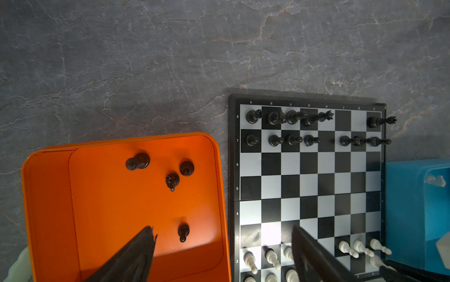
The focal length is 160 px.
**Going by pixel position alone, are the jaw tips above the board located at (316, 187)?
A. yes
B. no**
B.

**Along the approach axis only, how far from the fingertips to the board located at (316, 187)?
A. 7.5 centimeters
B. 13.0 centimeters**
B.

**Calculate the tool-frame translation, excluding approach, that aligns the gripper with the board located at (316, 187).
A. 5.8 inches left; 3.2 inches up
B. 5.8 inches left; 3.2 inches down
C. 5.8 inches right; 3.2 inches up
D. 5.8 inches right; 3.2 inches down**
D.

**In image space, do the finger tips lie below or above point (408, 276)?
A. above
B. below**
A.

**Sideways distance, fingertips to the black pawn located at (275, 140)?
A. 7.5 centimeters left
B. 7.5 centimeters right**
B.

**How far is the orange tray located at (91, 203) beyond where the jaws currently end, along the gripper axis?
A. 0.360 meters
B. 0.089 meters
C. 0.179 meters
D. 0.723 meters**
B.

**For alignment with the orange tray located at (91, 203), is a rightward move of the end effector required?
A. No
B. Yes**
A.

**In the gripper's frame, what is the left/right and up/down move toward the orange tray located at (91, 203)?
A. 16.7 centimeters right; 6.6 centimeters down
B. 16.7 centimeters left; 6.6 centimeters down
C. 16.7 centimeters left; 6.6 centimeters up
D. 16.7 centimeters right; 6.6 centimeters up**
B.

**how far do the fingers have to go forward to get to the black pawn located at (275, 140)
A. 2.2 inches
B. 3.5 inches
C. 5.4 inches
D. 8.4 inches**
C.

